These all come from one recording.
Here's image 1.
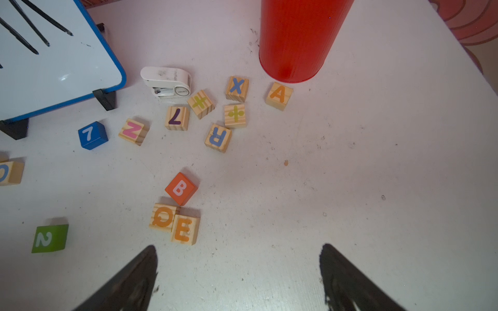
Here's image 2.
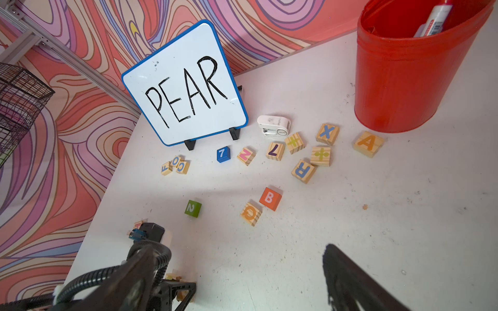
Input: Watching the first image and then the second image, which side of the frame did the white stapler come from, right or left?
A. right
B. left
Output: B
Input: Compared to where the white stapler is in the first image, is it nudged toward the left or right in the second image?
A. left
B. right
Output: B
